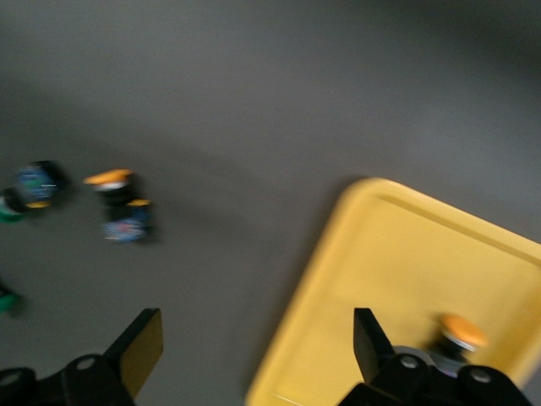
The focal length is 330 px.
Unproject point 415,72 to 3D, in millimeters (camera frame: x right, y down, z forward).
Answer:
(141, -130, 320)

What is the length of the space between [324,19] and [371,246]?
0.784 feet

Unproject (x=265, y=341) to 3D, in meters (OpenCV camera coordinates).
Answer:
(-0.010, 0.170, 0.404)

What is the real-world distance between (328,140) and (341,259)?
0.132 metres

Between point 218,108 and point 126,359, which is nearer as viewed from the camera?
point 126,359

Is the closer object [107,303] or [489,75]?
[489,75]

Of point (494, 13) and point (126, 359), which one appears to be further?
point (494, 13)

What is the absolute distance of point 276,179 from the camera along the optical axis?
35.5 centimetres

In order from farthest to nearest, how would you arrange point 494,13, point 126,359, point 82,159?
1. point 82,159
2. point 494,13
3. point 126,359

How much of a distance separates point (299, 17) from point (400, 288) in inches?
12.11

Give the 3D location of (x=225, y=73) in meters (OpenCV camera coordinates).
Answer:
(-0.049, -0.134, 0.333)

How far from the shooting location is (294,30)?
319mm

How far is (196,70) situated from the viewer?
1.098 feet

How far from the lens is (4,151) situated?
37.0 cm

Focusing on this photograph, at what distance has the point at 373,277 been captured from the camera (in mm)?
371

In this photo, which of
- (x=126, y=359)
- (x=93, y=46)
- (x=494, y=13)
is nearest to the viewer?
(x=126, y=359)

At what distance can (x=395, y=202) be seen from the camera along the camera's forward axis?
343 millimetres

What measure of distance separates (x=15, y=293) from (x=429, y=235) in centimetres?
51.0

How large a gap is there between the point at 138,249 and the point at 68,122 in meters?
0.160

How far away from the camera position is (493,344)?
0.382 metres

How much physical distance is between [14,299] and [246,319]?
0.297 meters

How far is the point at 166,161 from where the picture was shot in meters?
0.360

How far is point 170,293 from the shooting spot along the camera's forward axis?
0.398 m
